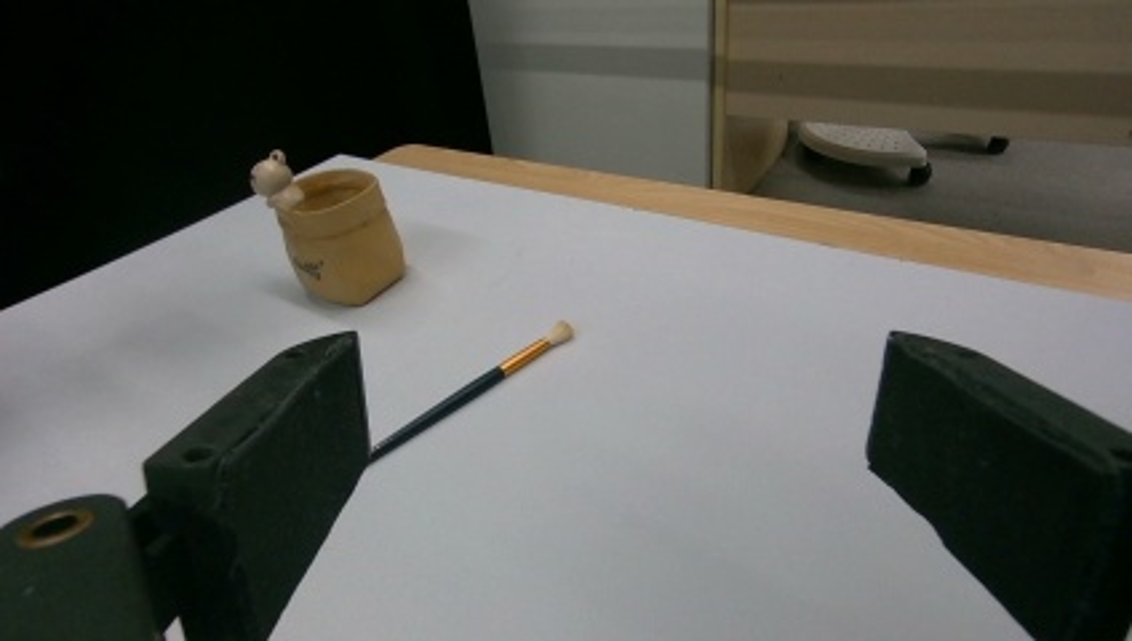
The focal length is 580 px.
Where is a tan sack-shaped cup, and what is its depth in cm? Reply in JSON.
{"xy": [340, 233], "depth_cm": 38.1}
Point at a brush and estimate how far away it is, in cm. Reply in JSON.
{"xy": [559, 335], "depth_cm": 35.0}
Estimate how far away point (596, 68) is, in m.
1.507
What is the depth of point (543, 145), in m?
1.711
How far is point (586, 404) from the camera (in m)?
0.308
